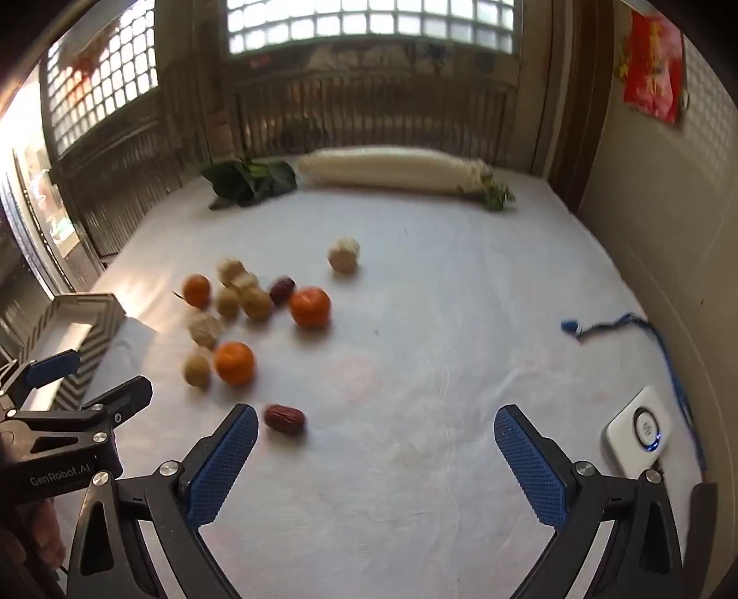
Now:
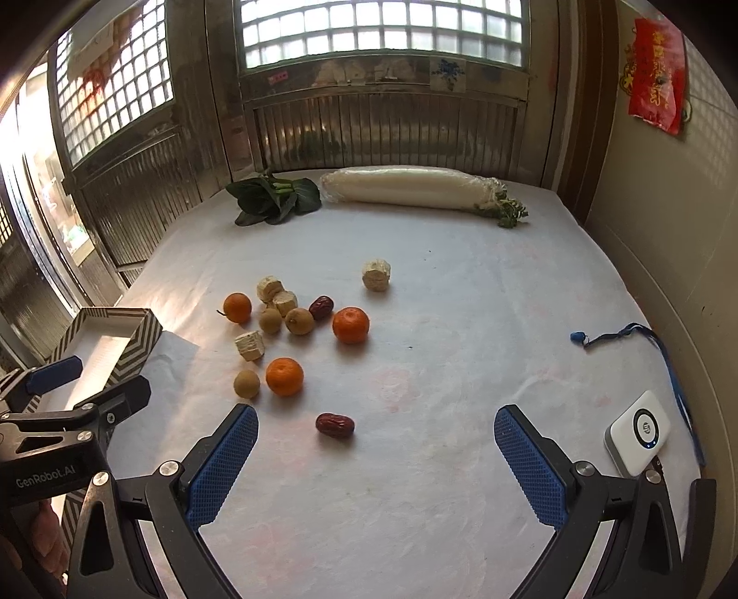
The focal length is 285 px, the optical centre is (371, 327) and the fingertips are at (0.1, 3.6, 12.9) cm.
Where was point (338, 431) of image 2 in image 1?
[287, 426]
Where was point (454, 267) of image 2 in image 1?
[433, 249]
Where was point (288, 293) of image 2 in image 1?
[248, 275]
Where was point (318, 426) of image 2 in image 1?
[266, 420]
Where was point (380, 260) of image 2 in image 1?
[348, 239]
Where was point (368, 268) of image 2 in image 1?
[334, 248]
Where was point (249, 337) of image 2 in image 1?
[203, 321]
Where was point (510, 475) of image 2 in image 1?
[498, 479]
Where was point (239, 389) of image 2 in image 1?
[188, 375]
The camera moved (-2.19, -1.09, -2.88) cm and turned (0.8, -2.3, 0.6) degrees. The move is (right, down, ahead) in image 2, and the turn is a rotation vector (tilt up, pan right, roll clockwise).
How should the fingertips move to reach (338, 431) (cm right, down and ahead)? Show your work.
Same point in image 1: (287, 426)
Lens distortion: too large to triangulate
Depth: about 19.6 cm
Right of the camera: about -2.3 cm
Down from the camera: about 7.6 cm
Offset = (right, down, depth) - fingertips = (-2.3, 7.6, 19.6) - (0.1, 3.6, 12.9) = (-2.4, 4.0, 6.7) cm
If I closed now, would that point be between the fingertips? no
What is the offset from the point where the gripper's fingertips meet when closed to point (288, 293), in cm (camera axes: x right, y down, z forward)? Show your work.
Same point in image 1: (248, 275)
Lens distortion: too large to triangulate
Depth: about 29.5 cm
Right of the camera: about -8.9 cm
Down from the camera: about -3.6 cm
Offset = (right, down, depth) - fingertips = (-8.9, -3.6, 29.5) - (0.1, 3.6, 12.9) = (-9.0, -7.2, 16.6) cm
If I closed now, would that point be between the fingertips? no
